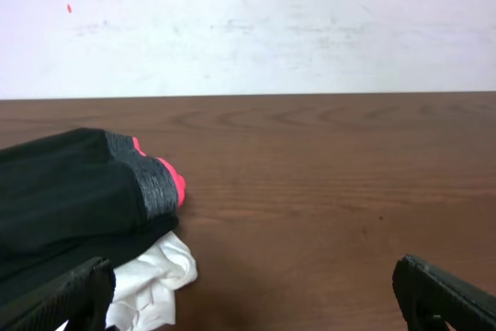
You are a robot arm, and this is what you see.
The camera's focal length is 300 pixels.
To line the gripper up with the black fabric at [52, 207], it needs to move 0.173 metres to the left.
To center the white garment at [160, 271] on the tool axis, the gripper moves 0.091 metres to the left and 0.144 metres down.
The gripper's remaining advance to be level with the black fabric at [52, 207] is 0.140 metres.
